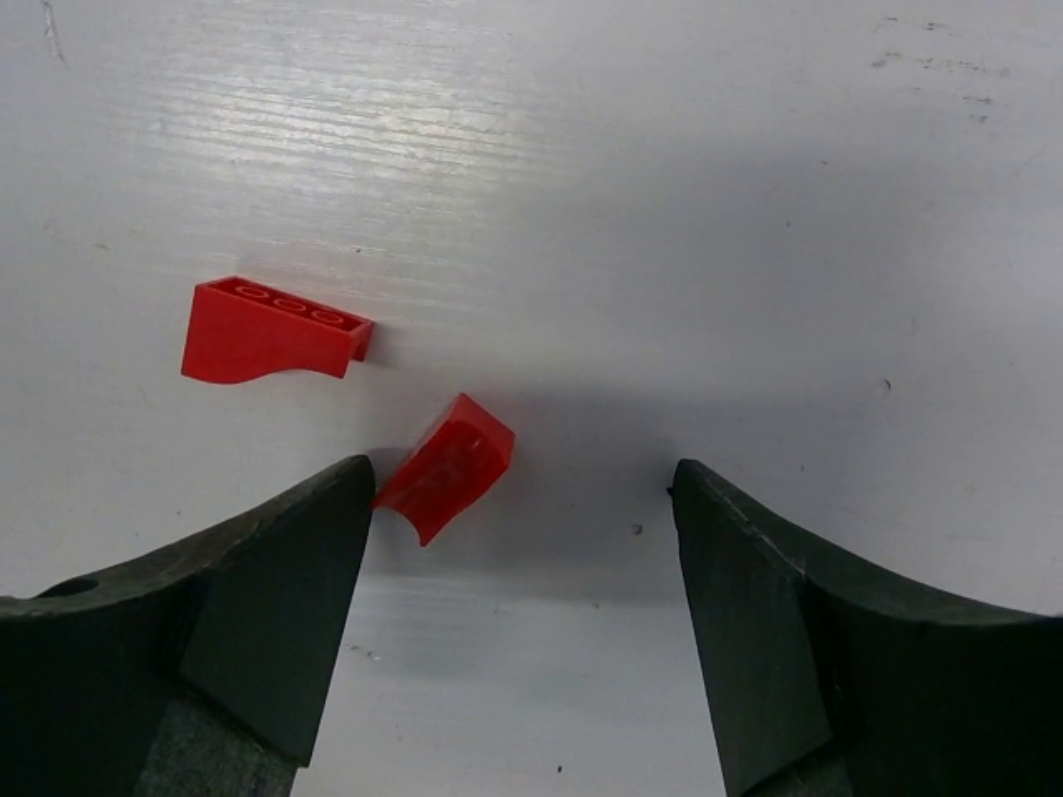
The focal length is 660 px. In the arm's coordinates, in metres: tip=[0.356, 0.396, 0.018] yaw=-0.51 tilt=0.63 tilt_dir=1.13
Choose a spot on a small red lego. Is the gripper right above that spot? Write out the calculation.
Small red lego: pixel (253, 331)
Going straight down, the gripper lands at: (521, 476)
Gap right in the picture ≈ -0.050 m
Gap up in the picture ≈ 0.035 m
Picture right, in the arm's axes = (cos(yaw), sin(yaw)) = (cos(-0.51), sin(-0.51)) = (0.873, -0.488)
Picture up, in the arm's axes = (-sin(yaw), cos(yaw)) = (0.488, 0.873)
Move = gap right × picture right + gap up × picture up = -0.050 × (0.873, -0.488) + 0.035 × (0.488, 0.873) = (-0.027, 0.055) m
New position = tip + move = (0.356, 0.396) + (-0.027, 0.055) = (0.329, 0.451) m
Length of the move = √((-0.027)² + 0.055²) = 0.061 m
Lined up (within 0.02 m)? 0.061 ≥ 0.02, so no
